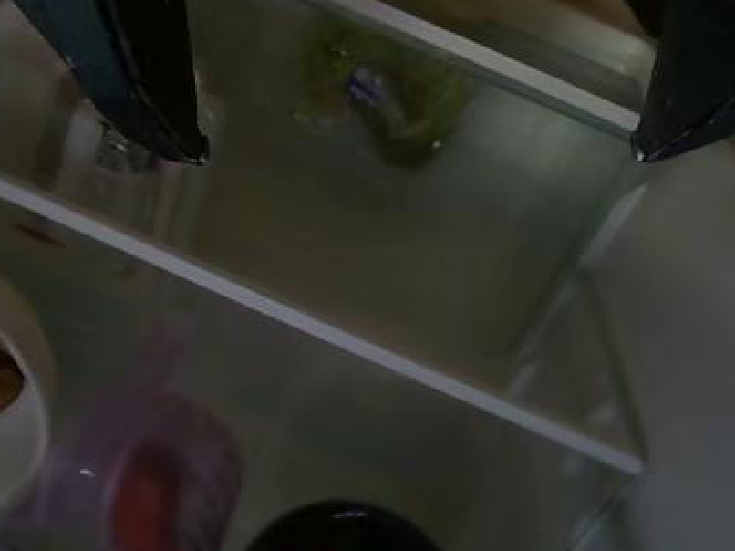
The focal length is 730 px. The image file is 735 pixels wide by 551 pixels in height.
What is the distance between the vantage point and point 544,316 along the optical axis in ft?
1.921

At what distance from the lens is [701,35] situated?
9.1 cm

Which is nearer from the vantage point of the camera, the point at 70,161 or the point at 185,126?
the point at 185,126

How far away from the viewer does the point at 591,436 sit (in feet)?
1.194

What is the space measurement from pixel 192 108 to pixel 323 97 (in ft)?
1.598

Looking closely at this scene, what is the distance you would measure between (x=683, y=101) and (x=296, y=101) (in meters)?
0.498

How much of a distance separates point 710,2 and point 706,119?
1.4cm

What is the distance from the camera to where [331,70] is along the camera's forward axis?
55.5 centimetres

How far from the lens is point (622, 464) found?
34.7 centimetres

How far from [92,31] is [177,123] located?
2.3cm

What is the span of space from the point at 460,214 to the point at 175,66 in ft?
1.757

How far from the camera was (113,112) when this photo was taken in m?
0.089

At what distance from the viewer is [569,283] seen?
0.564 meters

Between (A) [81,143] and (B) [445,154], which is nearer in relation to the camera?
(A) [81,143]

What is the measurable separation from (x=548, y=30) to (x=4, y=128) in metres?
0.435

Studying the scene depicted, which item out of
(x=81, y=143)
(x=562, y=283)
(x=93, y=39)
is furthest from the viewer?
(x=562, y=283)

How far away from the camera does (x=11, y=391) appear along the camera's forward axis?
31.4 cm

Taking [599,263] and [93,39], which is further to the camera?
[599,263]

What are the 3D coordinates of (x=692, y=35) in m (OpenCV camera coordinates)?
(0.042, -0.031, 0.093)

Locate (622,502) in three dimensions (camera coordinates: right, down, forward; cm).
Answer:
(12.2, 10.9, 35.1)

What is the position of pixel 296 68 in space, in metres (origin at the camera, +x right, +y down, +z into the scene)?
(-0.054, -0.159, 0.544)

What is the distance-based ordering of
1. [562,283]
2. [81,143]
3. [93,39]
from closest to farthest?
1. [93,39]
2. [81,143]
3. [562,283]

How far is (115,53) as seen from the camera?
7.8cm
